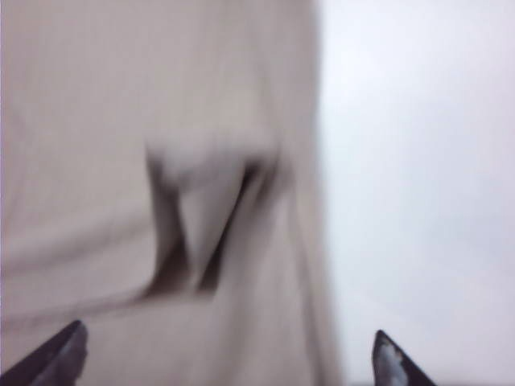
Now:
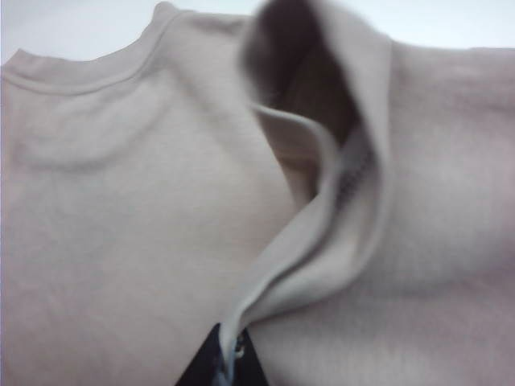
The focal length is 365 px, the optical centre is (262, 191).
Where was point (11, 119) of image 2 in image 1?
out of view
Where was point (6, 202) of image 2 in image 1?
out of view
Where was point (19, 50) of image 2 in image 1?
out of view
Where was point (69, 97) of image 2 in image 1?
out of view
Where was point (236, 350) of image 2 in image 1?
on the gripper
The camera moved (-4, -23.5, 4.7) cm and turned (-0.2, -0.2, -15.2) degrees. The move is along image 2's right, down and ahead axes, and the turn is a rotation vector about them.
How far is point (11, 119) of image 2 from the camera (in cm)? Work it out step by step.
In image 1: out of view, so can't triangulate
Depth ≈ 29.2 cm
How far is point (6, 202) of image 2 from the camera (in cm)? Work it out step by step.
In image 1: out of view, so can't triangulate
Depth ≈ 28.6 cm
